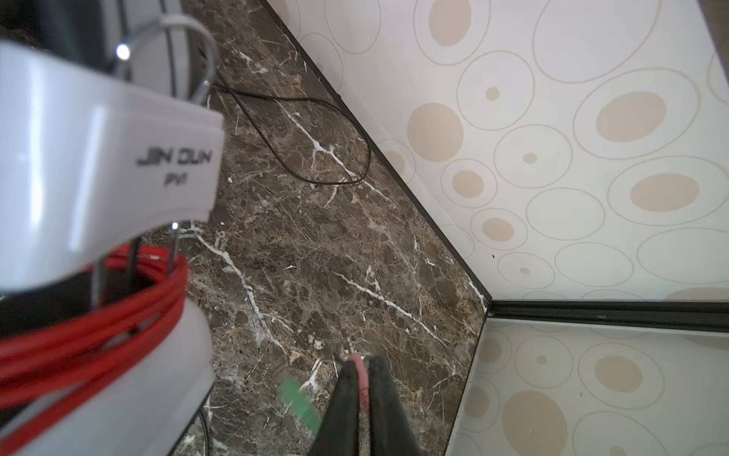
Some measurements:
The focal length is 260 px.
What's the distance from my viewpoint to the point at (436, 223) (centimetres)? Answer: 59 cm
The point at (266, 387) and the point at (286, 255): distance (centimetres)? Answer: 15 cm
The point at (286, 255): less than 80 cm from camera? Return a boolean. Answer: true
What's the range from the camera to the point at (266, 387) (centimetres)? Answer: 32 cm
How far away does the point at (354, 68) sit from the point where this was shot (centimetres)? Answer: 46 cm
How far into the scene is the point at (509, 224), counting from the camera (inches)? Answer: 19 in
